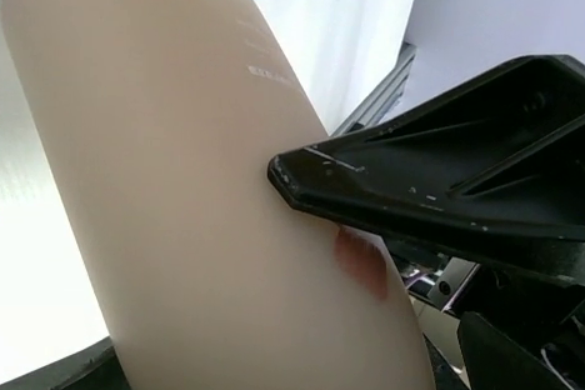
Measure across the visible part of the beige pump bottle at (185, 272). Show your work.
Physical size ≈ 4.7 cm
Endpoints: (100, 304), (322, 221)
Apparent size = sqrt((322 - 100)^2 + (304 - 221)^2) = 237 px
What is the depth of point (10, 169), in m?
0.16
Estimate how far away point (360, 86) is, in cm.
51.2
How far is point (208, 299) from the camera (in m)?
0.09
